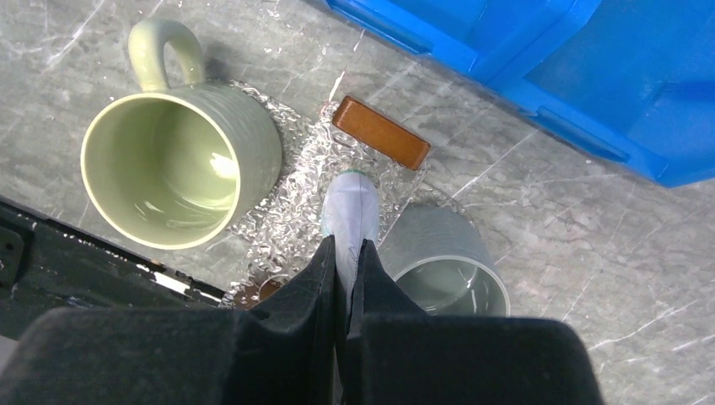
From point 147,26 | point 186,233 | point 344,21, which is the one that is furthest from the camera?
point 344,21

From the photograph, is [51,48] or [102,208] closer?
[102,208]

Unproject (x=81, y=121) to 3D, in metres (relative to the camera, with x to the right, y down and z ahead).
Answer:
(-0.222, -0.062, 0.284)

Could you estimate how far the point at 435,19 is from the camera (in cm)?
26.5

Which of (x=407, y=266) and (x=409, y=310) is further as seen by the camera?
(x=407, y=266)

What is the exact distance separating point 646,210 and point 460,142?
0.585ft

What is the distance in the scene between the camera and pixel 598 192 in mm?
310

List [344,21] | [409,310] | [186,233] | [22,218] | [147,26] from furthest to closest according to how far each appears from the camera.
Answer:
1. [22,218]
2. [344,21]
3. [186,233]
4. [147,26]
5. [409,310]

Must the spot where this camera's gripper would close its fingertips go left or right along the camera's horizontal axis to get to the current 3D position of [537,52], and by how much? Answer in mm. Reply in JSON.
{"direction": "right", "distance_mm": 97}

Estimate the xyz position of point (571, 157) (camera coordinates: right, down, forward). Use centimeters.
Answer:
(17.1, -3.6, 30.0)

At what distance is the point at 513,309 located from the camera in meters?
0.343

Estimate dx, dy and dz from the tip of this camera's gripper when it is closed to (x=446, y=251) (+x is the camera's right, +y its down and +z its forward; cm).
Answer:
(5.7, 1.3, 8.1)

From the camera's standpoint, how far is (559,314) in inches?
13.59

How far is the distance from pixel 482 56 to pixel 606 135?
0.104 metres

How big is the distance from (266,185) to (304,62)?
0.097 meters

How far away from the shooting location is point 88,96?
279mm

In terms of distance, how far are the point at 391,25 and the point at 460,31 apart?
75 millimetres

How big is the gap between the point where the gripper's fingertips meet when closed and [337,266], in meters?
0.037

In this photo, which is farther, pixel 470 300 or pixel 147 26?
pixel 470 300

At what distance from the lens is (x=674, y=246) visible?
0.327 metres

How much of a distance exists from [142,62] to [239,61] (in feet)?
0.286

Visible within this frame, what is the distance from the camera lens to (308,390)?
6.2cm

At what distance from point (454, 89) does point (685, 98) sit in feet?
0.525

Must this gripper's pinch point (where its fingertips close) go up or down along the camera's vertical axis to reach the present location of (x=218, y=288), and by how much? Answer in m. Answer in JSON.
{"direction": "down", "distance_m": 0.061}

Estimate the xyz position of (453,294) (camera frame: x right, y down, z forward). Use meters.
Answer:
(0.080, 0.084, 0.327)

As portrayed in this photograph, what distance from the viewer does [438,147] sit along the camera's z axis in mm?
296

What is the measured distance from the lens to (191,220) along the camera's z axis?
25.6 centimetres
